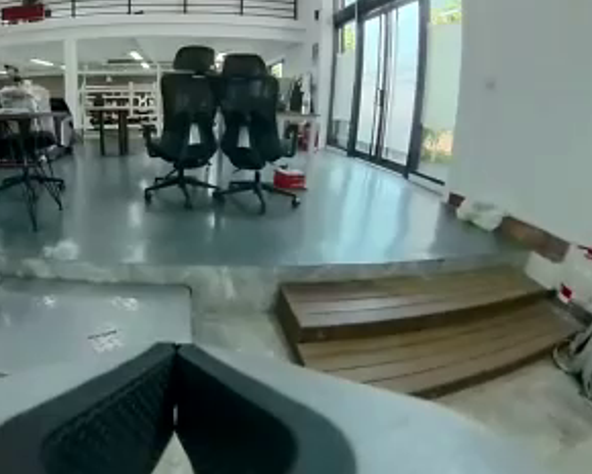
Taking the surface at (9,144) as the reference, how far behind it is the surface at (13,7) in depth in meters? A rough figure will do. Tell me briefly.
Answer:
by 1.8 metres
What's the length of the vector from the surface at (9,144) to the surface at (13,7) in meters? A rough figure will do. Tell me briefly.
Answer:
They're about 5.6 metres apart.
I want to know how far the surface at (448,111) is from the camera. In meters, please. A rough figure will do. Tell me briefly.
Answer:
Its depth is about 3.6 metres.
